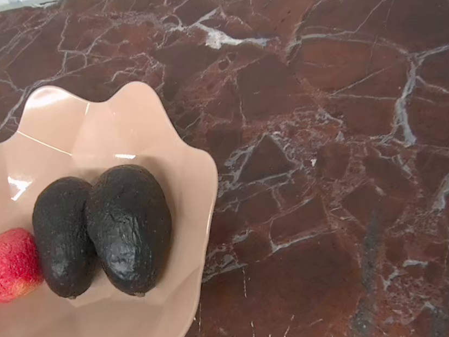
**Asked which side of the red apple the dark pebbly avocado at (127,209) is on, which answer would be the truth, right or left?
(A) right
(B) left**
(A) right

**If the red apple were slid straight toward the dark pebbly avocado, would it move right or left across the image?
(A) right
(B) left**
(A) right

